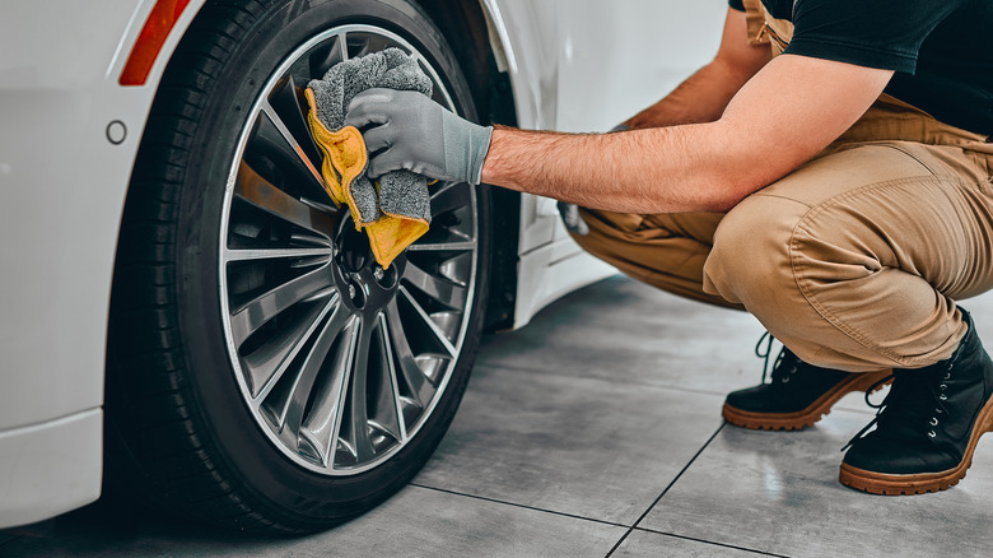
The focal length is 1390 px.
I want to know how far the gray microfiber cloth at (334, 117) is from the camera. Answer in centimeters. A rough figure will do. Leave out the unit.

146

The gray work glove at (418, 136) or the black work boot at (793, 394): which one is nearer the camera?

gray work glove

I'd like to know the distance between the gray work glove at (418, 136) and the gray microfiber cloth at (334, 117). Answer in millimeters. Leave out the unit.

92

